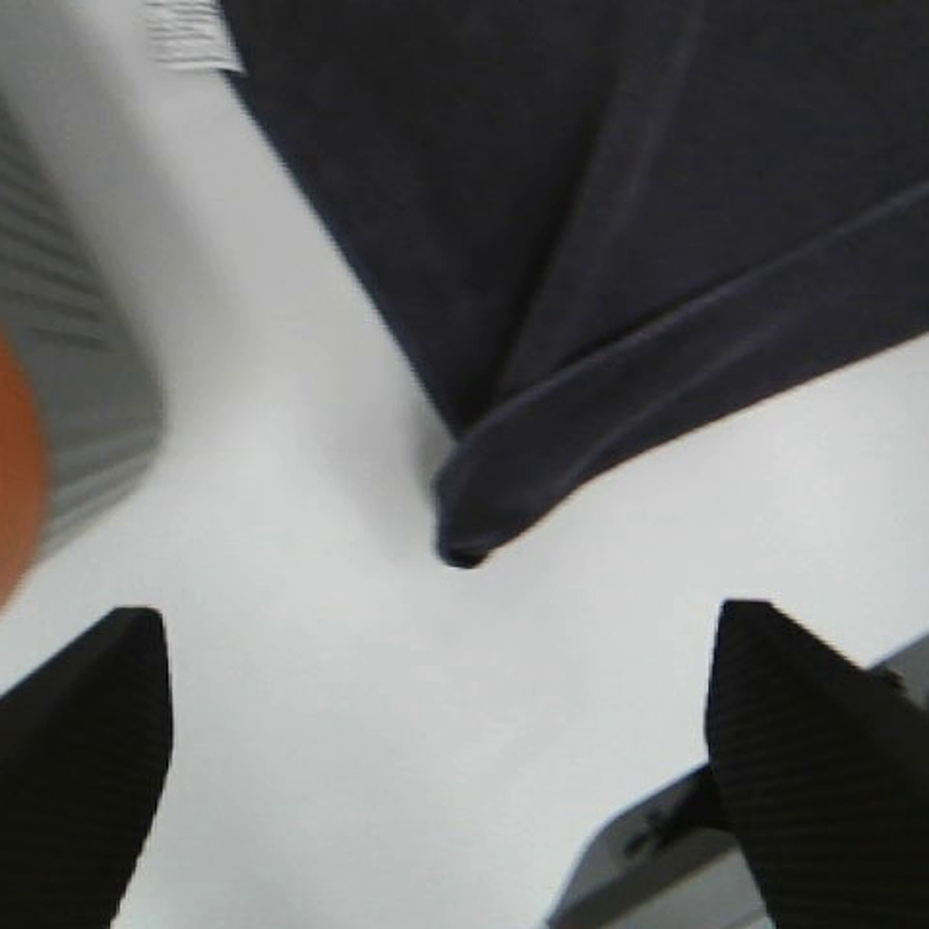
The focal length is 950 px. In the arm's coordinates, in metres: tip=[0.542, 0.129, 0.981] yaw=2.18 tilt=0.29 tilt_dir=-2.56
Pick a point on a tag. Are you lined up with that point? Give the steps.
Tag: pixel (188, 33)
Going straight down, the gripper lands at: (419, 454)
Error right in the picture ≈ -0.086 m
Error up in the picture ≈ 0.154 m
Picture right, in the arm's axes = (cos(yaw), sin(yaw)) = (cos(2.18), sin(2.18)) = (-0.572, 0.820)
Picture up, in the arm's axes = (-sin(yaw), cos(yaw)) = (-0.820, -0.572)
Move = error right * picture right + error up * picture up = -0.086 * (-0.572, 0.820) + 0.154 * (-0.820, -0.572) = (-0.077, -0.159) m
Goal = tip + move = (0.542, 0.129) + (-0.077, -0.159) = (0.465, -0.030) m
Length of the move = sqrt((-0.077)^2 + (-0.159)^2) = 0.177 m
Lined up (within 0.02 m)? 0.177 >= 0.02, so no
